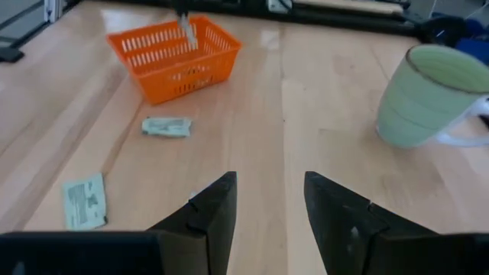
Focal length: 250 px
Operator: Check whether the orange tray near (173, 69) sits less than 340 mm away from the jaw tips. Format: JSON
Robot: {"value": true}
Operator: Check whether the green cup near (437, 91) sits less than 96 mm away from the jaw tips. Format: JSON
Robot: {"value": false}
